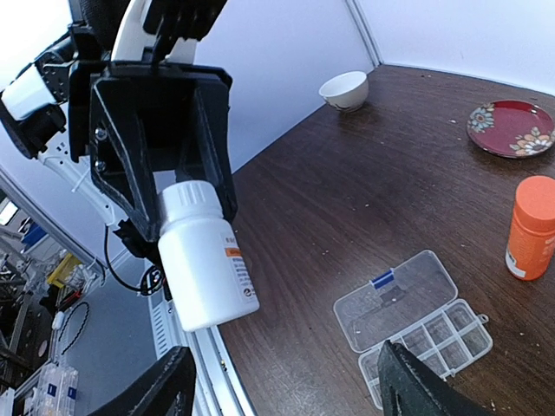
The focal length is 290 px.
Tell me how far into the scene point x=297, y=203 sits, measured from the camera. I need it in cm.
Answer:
about 51.5 cm
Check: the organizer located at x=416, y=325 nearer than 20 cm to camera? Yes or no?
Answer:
no
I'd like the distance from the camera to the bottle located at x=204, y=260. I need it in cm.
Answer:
about 10.1 cm
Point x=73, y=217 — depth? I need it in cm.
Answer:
about 62.8 cm
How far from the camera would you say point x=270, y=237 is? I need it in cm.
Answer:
about 48.9 cm
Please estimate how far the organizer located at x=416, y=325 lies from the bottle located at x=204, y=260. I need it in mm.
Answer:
about 258 mm
